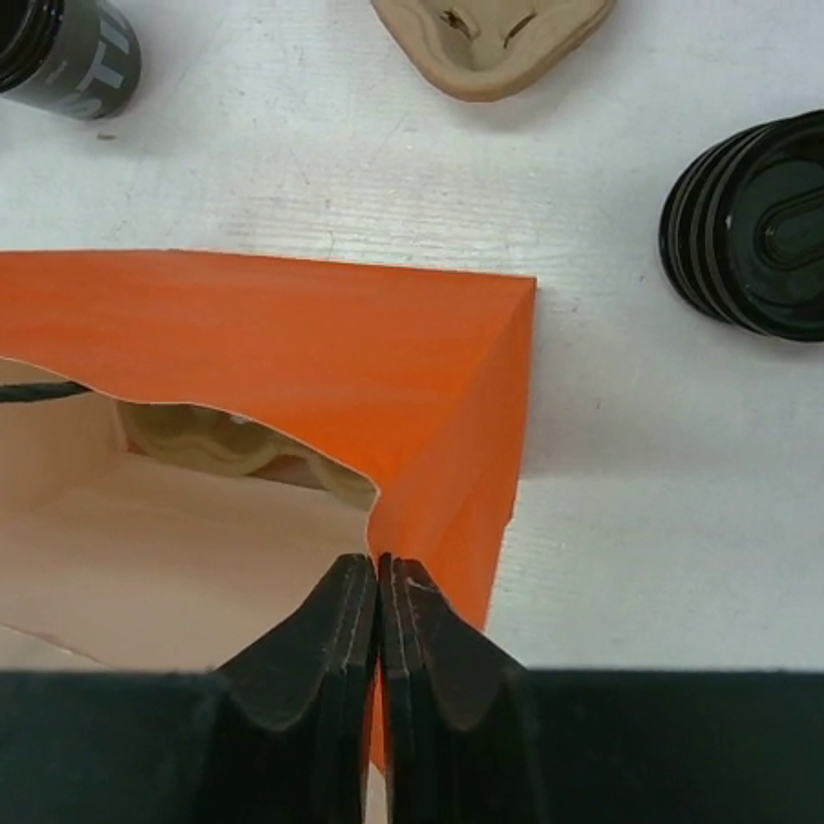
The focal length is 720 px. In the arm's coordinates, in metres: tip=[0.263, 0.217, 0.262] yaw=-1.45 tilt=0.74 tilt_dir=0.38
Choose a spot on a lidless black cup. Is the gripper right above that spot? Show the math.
Lidless black cup: pixel (57, 55)
Where the gripper would land: (478, 398)
Error right in the image ~ -0.196 m
Error up in the image ~ 0.167 m
Image right, in the arm's axes = (cos(yaw), sin(yaw)) = (cos(-1.45), sin(-1.45)) = (0.121, -0.993)
Image up, in the arm's axes = (-sin(yaw), cos(yaw)) = (0.993, 0.121)
Move = error right * image right + error up * image up = -0.196 * (0.121, -0.993) + 0.167 * (0.993, 0.121) = (0.142, 0.215) m
Target = tip + move = (0.263, 0.217) + (0.142, 0.215) = (0.405, 0.432) m
Length of the move = sqrt(0.142**2 + 0.215**2) = 0.258 m
Lined up (within 0.02 m)? 0.258 >= 0.02, so no
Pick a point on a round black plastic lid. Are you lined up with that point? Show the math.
Round black plastic lid: pixel (819, 220)
Where the gripper would land: (478, 398)
Error right in the image ~ 0.145 m
Error up in the image ~ 0.085 m
Image right, in the arm's axes = (cos(yaw), sin(yaw)) = (cos(-1.45), sin(-1.45)) = (0.121, -0.993)
Image up, in the arm's axes = (-sin(yaw), cos(yaw)) = (0.993, 0.121)
Move = error right * image right + error up * image up = 0.145 * (0.121, -0.993) + 0.085 * (0.993, 0.121) = (0.102, -0.134) m
Target = tip + move = (0.263, 0.217) + (0.102, -0.134) = (0.365, 0.083) m
Length of the move = sqrt(0.102**2 + (-0.134)**2) = 0.168 m
Lined up (within 0.02 m)? 0.168 >= 0.02, so no
